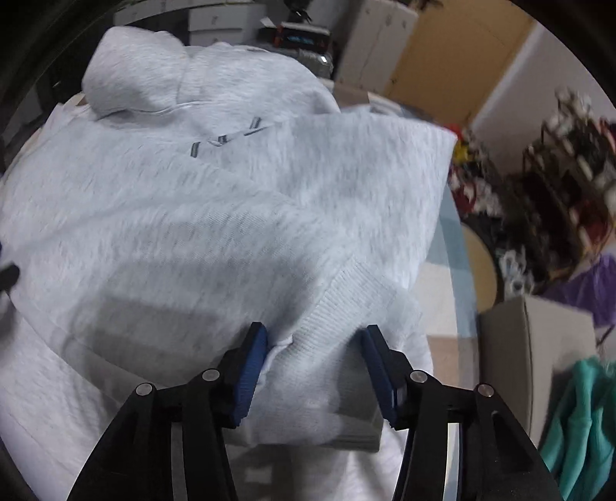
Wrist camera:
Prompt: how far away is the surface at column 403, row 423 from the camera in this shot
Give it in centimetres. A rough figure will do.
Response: about 6 cm

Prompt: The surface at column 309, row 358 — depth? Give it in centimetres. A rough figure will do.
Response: about 10 cm

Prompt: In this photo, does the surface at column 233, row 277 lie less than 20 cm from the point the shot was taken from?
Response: yes

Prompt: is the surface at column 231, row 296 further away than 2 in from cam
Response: yes

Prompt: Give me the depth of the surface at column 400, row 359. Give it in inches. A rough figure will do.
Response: about 3 in

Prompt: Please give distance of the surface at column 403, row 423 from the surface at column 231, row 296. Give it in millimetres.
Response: about 91 mm

